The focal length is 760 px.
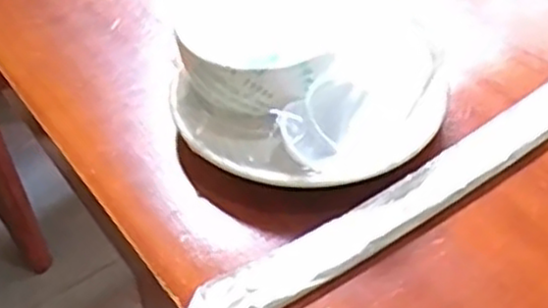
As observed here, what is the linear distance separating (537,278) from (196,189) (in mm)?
172

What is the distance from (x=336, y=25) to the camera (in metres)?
0.552

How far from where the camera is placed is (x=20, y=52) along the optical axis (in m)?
0.482

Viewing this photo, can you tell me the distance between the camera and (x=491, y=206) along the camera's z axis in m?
0.384

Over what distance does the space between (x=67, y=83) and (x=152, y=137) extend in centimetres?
7.6

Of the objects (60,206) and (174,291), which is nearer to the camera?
(174,291)

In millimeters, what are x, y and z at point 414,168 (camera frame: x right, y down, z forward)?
(73, 7, 396)

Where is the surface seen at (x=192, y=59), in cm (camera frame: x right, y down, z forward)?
(-4.2, -4.9, 39.3)

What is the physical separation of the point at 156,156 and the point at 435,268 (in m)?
0.164

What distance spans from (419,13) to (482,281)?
28.1 cm

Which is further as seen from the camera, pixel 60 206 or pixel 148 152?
pixel 60 206

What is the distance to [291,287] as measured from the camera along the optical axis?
0.354 metres

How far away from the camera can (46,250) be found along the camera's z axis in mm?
1247

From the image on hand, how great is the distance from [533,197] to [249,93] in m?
0.152

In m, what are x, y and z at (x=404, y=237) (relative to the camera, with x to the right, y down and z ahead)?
(0.063, 0.041, 0.373)

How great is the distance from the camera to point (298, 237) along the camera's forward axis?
37.0 cm

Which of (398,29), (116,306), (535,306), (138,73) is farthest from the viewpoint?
(116,306)

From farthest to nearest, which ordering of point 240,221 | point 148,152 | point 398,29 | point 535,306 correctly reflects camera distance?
point 398,29 → point 148,152 → point 240,221 → point 535,306

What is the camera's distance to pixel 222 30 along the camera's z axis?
20.39 inches

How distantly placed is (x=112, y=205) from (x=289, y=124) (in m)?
0.110

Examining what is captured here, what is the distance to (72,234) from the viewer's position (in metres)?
1.284

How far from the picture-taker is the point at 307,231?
37.2cm

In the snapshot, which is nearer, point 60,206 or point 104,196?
point 104,196
